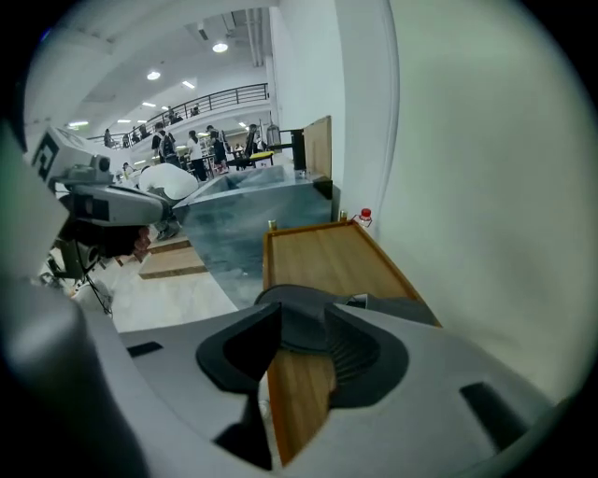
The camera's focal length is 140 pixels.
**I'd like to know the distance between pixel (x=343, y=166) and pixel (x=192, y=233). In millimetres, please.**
542 millimetres

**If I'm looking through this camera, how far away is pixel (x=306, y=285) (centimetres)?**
28.7 centimetres

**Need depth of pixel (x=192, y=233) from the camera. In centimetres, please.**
41.4 centimetres

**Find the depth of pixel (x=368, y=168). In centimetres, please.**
39.7 centimetres

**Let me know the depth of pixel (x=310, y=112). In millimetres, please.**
568 millimetres

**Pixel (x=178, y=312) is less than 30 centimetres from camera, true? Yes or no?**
no

